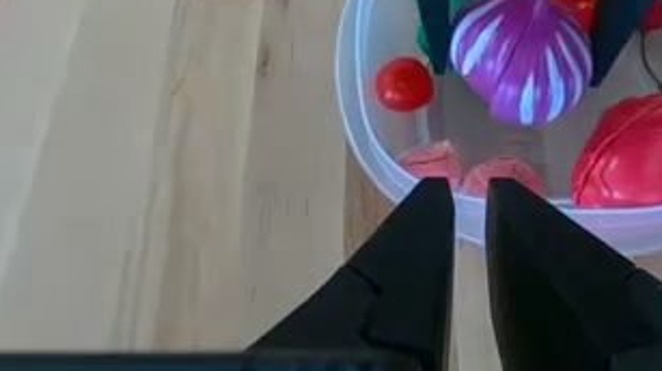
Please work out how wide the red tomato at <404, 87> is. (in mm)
about 25 millimetres

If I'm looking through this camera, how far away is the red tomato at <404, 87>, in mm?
about 311 millimetres

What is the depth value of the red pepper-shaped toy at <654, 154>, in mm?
about 261 millimetres

